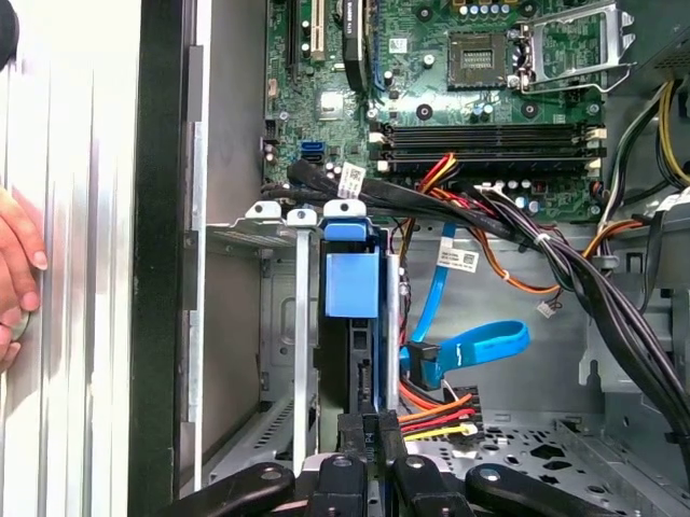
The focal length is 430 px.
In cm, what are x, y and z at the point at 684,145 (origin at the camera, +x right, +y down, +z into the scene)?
(24.5, -8.4, 30.4)

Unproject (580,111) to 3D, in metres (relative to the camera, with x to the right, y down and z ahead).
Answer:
(0.169, -0.108, 0.302)

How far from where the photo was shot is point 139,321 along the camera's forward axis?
0.165 metres

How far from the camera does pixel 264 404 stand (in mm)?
327

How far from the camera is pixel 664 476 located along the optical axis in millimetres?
231

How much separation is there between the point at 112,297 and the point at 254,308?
13.0 cm

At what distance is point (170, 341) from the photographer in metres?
0.164

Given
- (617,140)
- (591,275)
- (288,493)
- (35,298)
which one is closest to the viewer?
(288,493)

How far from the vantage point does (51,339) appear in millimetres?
358

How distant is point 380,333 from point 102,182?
0.966 feet

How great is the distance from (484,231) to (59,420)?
1.213 feet

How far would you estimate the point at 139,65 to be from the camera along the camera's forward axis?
0.556 feet

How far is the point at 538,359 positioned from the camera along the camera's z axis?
31.7 cm

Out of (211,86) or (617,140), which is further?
(617,140)

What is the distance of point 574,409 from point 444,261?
15.8cm

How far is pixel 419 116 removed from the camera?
31.3cm

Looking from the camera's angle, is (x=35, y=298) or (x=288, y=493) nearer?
(x=288, y=493)

